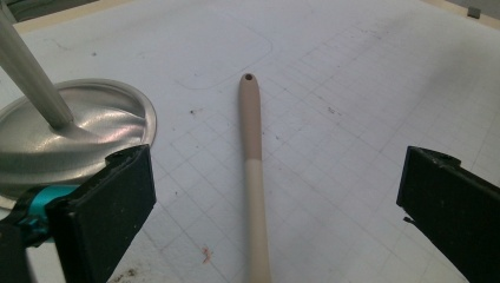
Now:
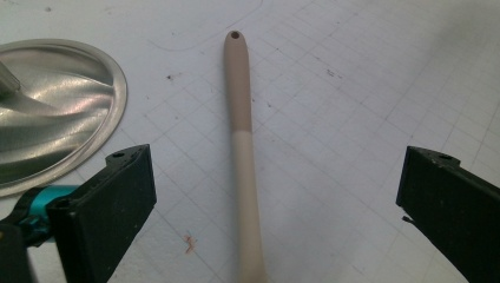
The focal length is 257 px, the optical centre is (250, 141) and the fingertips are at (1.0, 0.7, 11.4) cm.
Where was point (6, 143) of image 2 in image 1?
[61, 164]
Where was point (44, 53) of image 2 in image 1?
[91, 91]
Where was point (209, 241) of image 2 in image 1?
[223, 253]
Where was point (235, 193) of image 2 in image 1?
[246, 213]
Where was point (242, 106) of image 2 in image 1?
[253, 138]
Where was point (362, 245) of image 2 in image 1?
[357, 263]
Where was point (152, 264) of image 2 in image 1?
[174, 271]
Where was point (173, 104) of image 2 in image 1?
[195, 135]
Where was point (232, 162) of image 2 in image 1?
[244, 186]
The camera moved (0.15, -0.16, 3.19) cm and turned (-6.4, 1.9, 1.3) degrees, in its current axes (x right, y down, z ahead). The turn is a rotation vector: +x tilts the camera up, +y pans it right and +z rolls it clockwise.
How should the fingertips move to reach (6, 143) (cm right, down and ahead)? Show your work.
Same point in image 1: (61, 164)
Lens distortion: small
Without the rotation = (61, 164) rotated by (6.4, -1.9, -1.3) degrees = (49, 140)
Shift in x = 49 - 6 = 43 px
Pixels from centre = 49 - 250 = -201 px
Depth = (focal length * move right - pixels from centre * move ahead) / shift = (257 * 0.15 - (-201) * 3.19) / 43 = (38.55 - (-641.19)) / 43 = 679.74 / 43 = 15.8 cm
Right of the camera ~ -15.2 cm
Down from the camera ~ 0.1 cm
From the fingertips = (right, down, depth) - fingertips = (-15.2, 0.1, 15.8) - (1.0, 0.7, 11.4) = (-16.2, -0.6, 4.4) cm
Would closing now pinch that exact spot? no
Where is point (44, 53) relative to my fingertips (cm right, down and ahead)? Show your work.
Same point in image 1: (91, 91)
Lens distortion: small
Without the rotation = (91, 91) rotated by (6.4, -1.9, -1.3) degrees = (73, 63)
Shift in x = 73 - 44 = 29 px
Pixels from centre = 73 - 250 = -177 px
Depth = (focal length * move right - pixels from centre * move ahead) / shift = (257 * 0.15 - (-177) * 3.19) / 29 = (38.55 - (-564.63)) / 29 = 603.18 / 29 = 20.8 cm
Right of the camera ~ -16.9 cm
Down from the camera ~ -7.2 cm
From the fingertips = (right, down, depth) - fingertips = (-16.9, -7.2, 20.8) - (1.0, 0.7, 11.4) = (-17.9, -7.9, 9.4) cm
Would closing now pinch that exact spot? no
